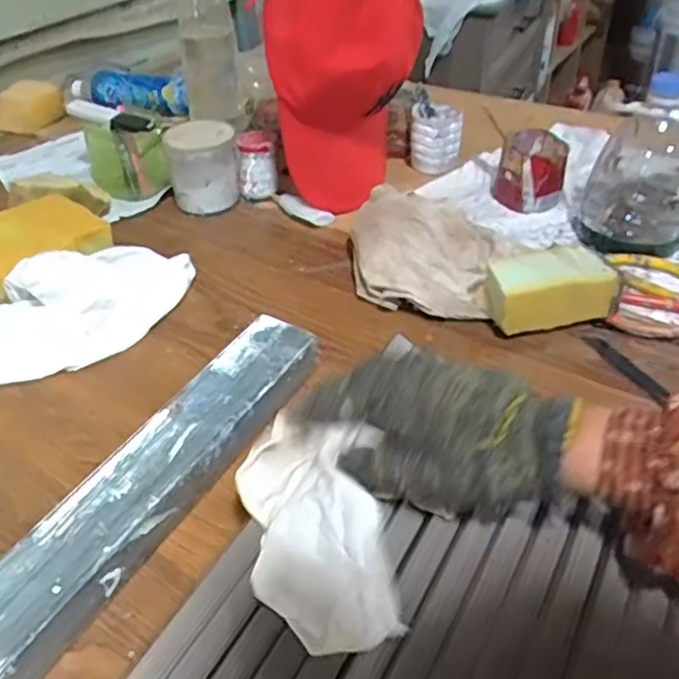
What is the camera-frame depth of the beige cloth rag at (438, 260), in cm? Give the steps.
Edges: (368, 199), (527, 250)
True size parallel to the image plane: about 16.3 cm
Size in pixels = sqrt((527 - 368)^2 + (250 - 199)^2) = 167 px
Focal length: about 660 px
Depth = focal length * true size / size in pixels = 660 * 16.3 / 167 = 64.4 cm
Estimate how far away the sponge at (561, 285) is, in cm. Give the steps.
Edges: (486, 302), (620, 277)
True size parallel to the image plane: about 11.9 cm
Size in pixels = sqrt((620 - 486)^2 + (302 - 277)^2) = 136 px
Depth = focal length * true size / size in pixels = 660 * 11.9 / 136 = 57.8 cm
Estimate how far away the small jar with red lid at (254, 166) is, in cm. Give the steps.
Edges: (254, 130), (259, 201)
True size parallel to the image plane: about 8.8 cm
Size in pixels = sqrt((259 - 254)^2 + (201 - 130)^2) = 71 px
Depth = focal length * true size / size in pixels = 660 * 8.8 / 71 = 81.8 cm
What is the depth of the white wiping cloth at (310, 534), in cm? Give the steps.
Edges: (282, 411), (316, 656)
True size parallel to the image plane: about 13.8 cm
Size in pixels = sqrt((316 - 282)^2 + (656 - 411)^2) = 247 px
Depth = focal length * true size / size in pixels = 660 * 13.8 / 247 = 36.9 cm
